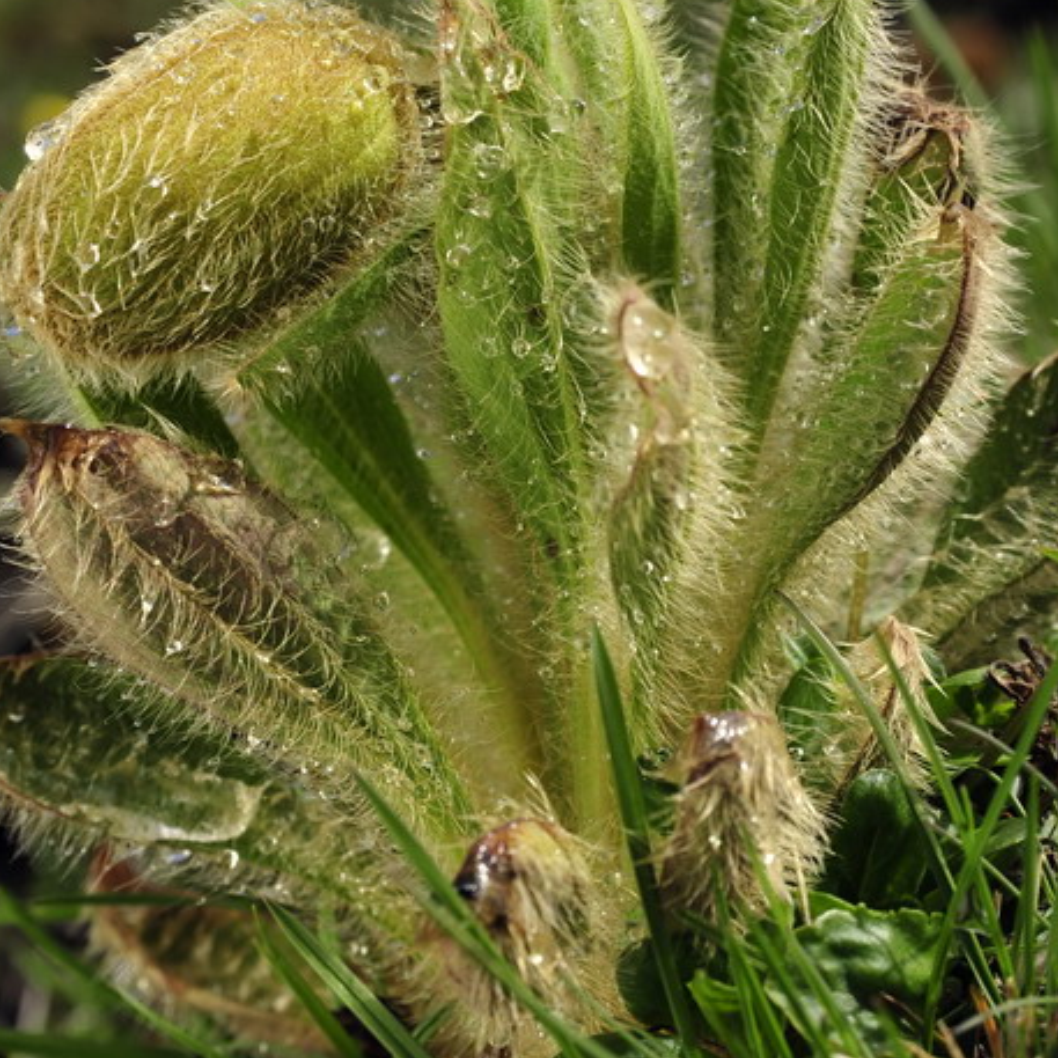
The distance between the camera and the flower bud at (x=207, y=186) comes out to 23.1 centimeters.
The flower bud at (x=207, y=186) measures 2.6 centimeters across.
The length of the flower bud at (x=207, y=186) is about 4.0 centimeters.
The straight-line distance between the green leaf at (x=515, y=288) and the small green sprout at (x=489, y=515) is 2.8 centimeters.
